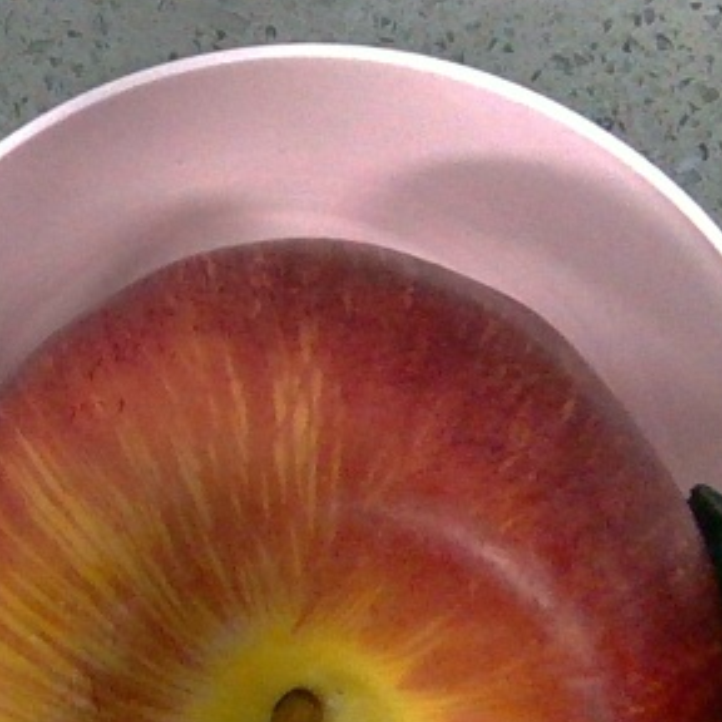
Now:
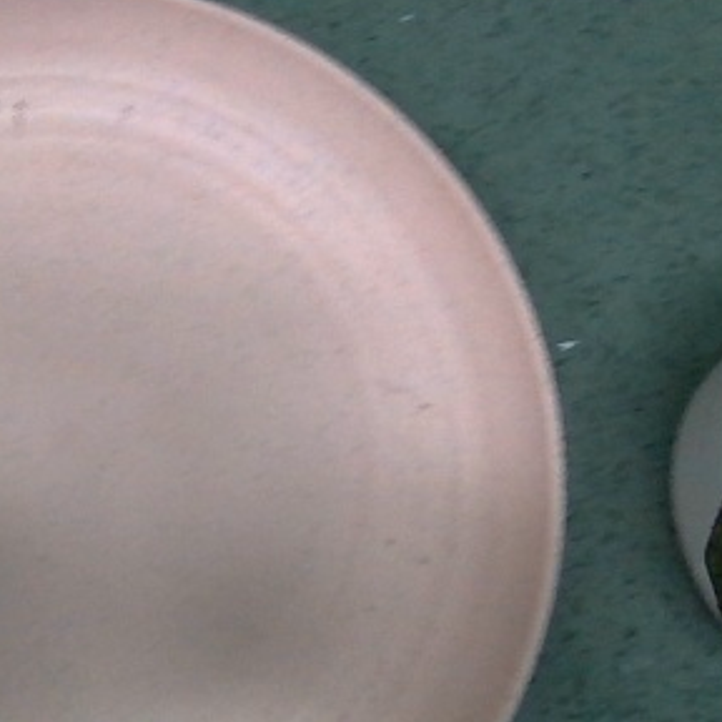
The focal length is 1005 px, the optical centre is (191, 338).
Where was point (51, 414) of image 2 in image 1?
out of view
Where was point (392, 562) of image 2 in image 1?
out of view
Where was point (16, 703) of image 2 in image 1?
out of view
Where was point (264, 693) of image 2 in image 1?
out of view
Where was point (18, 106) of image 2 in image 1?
out of view
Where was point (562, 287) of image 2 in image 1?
out of view
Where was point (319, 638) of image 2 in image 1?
out of view
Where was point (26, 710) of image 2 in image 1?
out of view
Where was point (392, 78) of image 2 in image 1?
out of view
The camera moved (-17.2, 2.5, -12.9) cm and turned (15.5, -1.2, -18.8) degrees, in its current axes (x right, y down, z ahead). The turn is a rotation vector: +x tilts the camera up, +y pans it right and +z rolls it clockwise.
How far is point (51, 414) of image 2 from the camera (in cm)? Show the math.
Match in image 1: out of view, so can't triangulate
Estimated depth ≈ 23.6 cm
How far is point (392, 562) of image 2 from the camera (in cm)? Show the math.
Match in image 1: out of view, so can't triangulate
Estimated depth ≈ 23.4 cm
